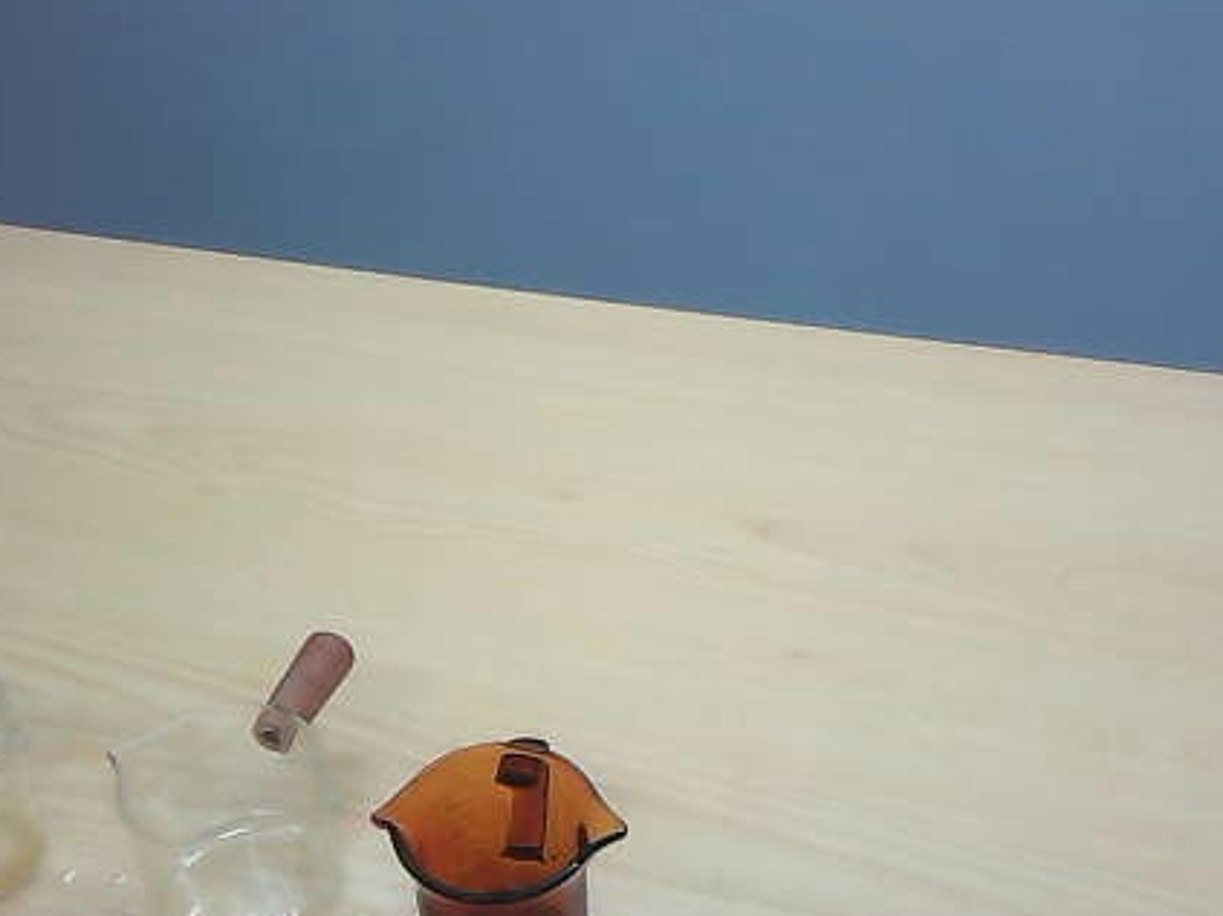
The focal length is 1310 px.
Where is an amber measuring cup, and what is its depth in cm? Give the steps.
Position in the image: (498, 827)
Edge pixels: (419, 909), (625, 832)
Size in pixels = sqrt((625 - 419)^2 + (909 - 832)^2) = 220 px
True size ≈ 6.1 cm
Distance = focal length * true size / size in pixels = 1310 * 6.1 / 220 = 36.3 cm
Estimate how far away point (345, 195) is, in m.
0.767
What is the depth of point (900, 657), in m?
0.514
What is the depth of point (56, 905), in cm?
42.5
